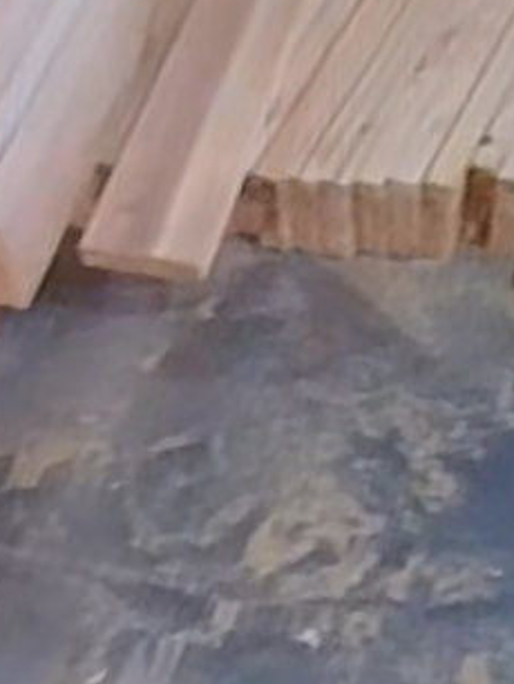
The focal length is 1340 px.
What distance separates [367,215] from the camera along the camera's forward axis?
0.804m

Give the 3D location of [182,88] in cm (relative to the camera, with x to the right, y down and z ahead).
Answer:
(-4.5, -15.3, 80.4)

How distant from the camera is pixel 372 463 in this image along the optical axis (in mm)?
746

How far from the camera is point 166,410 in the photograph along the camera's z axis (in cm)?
77.8

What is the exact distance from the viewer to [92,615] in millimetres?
703

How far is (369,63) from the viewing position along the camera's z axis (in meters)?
0.837

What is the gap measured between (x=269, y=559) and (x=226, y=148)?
24.2 cm

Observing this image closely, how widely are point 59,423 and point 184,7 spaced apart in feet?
0.896

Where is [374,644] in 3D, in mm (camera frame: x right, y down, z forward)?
(59, 152, 685)

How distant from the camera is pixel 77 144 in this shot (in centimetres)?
75.7

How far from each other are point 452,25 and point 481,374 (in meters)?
0.235

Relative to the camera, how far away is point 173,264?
733 mm

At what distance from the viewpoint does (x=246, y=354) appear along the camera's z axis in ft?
2.615

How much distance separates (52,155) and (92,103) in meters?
0.061

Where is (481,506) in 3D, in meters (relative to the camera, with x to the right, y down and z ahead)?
(0.122, 0.089, 0.728)

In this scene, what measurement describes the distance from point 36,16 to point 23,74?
0.049 metres

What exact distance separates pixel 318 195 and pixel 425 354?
113 millimetres

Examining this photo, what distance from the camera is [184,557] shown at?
721 mm
